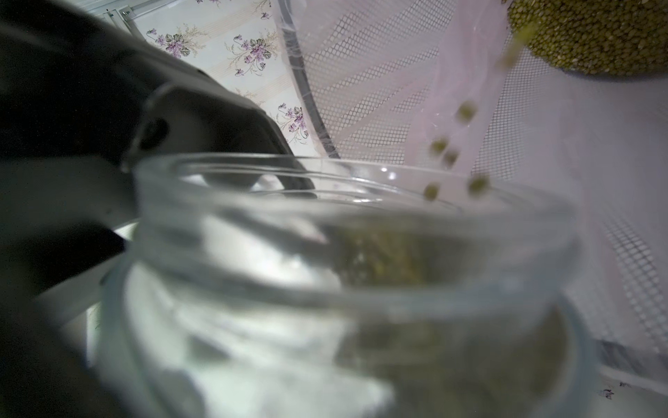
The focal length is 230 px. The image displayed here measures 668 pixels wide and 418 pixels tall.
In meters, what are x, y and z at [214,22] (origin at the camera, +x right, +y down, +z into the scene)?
(-0.322, -0.479, 0.655)

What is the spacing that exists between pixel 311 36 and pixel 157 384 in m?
0.18

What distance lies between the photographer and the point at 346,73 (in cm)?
17.9

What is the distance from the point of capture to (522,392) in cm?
6.2

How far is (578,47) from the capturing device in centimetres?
21.9

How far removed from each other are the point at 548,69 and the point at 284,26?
268 millimetres

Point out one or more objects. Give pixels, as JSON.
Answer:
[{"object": "jar", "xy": [343, 289]}]

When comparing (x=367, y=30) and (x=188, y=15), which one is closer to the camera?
(x=367, y=30)

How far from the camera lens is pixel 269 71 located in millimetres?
669

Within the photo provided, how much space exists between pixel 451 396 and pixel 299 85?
18.6 centimetres

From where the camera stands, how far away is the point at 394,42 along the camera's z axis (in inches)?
7.31

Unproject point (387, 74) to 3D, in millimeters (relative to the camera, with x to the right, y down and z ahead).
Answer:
(47, -101, 192)

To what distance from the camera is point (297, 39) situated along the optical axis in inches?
6.06

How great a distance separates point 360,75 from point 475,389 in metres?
0.19

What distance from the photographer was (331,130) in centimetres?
19.3

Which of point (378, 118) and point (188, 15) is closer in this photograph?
point (378, 118)

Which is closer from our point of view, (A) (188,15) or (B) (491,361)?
(B) (491,361)

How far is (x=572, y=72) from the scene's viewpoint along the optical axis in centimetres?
23.3
